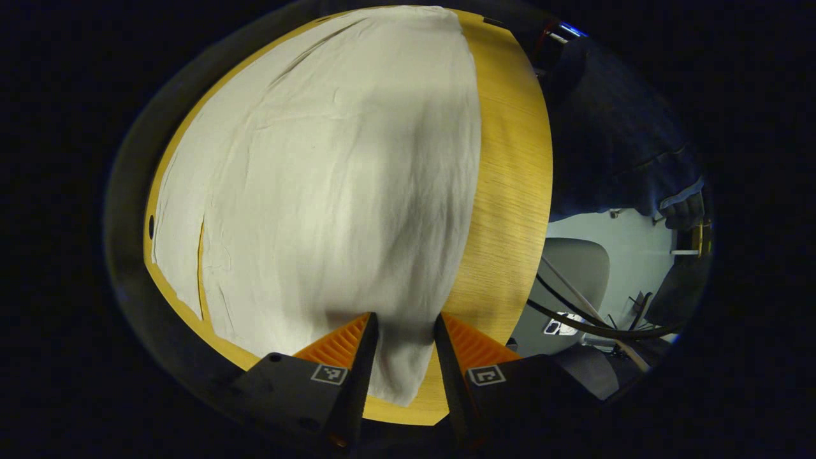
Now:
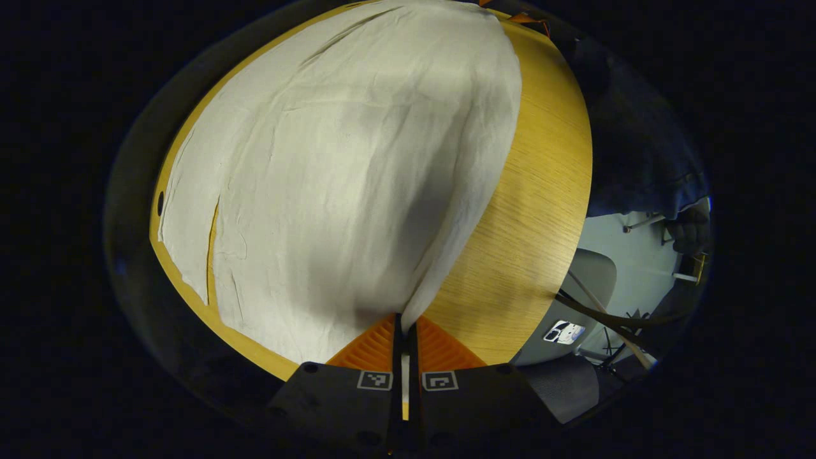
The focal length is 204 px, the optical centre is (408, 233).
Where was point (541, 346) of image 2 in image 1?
[544, 339]
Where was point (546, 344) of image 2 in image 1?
[548, 337]
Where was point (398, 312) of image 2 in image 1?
[372, 311]
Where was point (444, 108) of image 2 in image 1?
[396, 112]
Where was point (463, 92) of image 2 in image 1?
[414, 95]
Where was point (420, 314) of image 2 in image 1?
[394, 310]
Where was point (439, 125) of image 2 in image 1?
[393, 128]
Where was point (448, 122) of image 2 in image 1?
[401, 124]
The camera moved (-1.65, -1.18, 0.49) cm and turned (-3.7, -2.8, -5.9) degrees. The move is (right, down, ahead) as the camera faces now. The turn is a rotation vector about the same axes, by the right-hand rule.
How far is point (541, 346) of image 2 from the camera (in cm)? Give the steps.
Match in image 1: (544, 339)
Lens distortion: too large to triangulate
Estimated depth ≈ 38.8 cm
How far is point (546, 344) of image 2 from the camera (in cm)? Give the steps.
Match in image 1: (548, 337)
Lens distortion: too large to triangulate
Estimated depth ≈ 38.6 cm
